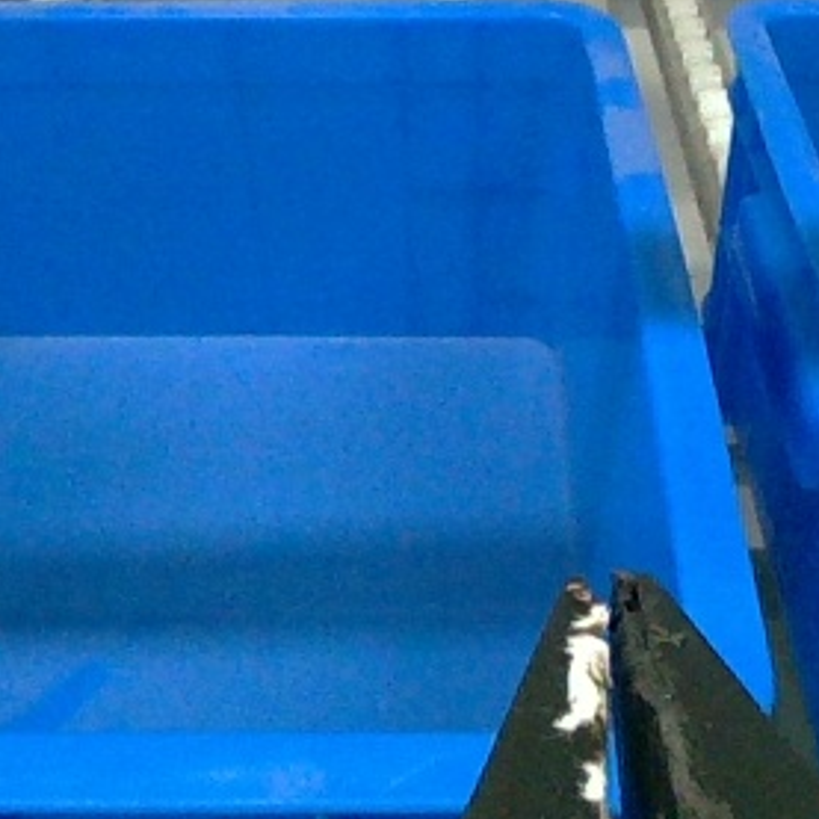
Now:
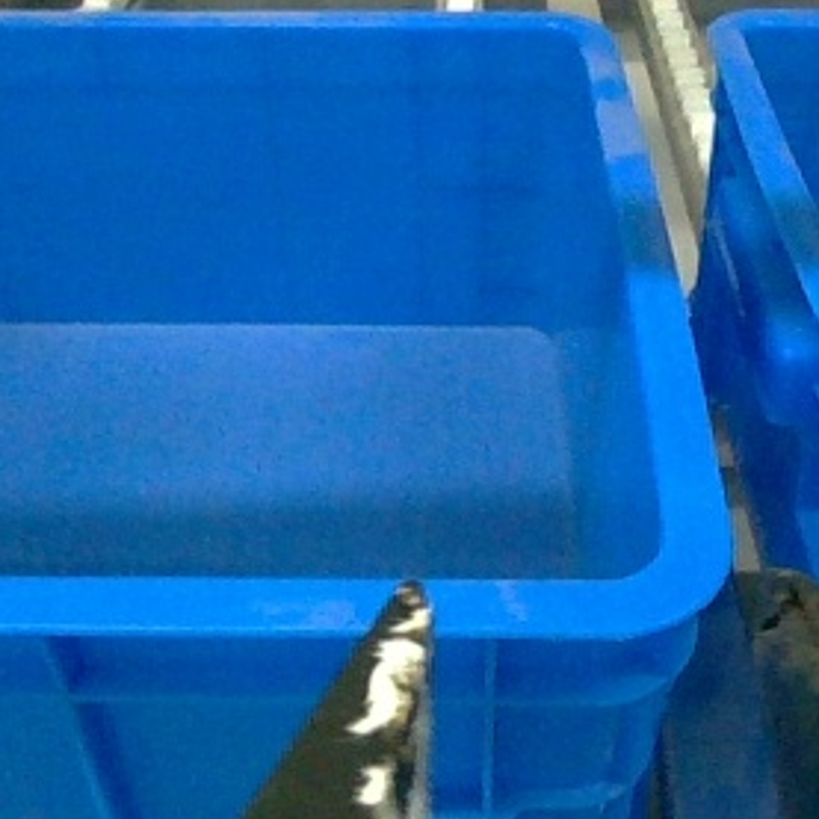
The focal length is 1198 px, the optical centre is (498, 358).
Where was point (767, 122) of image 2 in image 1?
[793, 127]
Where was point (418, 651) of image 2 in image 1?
on the gripper
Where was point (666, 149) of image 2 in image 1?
[672, 125]
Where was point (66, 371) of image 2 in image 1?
[29, 389]
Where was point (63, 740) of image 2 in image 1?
out of view
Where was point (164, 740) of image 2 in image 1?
out of view
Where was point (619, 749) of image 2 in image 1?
out of view
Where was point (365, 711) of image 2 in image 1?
on the gripper
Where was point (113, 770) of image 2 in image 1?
out of view
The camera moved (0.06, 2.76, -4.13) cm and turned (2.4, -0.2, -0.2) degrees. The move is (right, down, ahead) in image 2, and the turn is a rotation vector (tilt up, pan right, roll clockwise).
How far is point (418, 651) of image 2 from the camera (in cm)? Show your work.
Match in image 1: it moves with the camera, so can't triangulate
Estimated depth ≈ 8.9 cm
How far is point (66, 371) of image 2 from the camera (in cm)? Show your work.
Match in image 1: (29, 389)
Lens distortion: small
With the camera's turn undone = (29, 389) rotated by (-2.4, 0.2, 0.2) degrees = (33, 438)
Shift in y = 438 − 371 = 67 px
Pixels from centre = 438 − 358 = 80 px
Depth = (focal length × move down − pixels from centre × move ahead) / shift = (1198 × 2.76 − 80 × (-4.13)) / 67 = (3306.48 − (-330.4)) / 67 = 3636.88 / 67 = 54.3 cm
